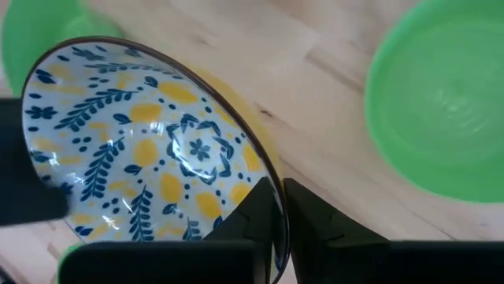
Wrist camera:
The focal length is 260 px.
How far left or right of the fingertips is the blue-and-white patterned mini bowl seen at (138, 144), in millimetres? 74 mm left
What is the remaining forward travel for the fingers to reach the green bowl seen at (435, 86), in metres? About 0.082 m
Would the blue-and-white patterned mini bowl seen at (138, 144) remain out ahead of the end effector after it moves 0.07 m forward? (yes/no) No
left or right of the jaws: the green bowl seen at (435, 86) Right
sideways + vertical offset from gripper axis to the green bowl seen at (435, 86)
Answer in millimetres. 114 mm right / 32 mm up
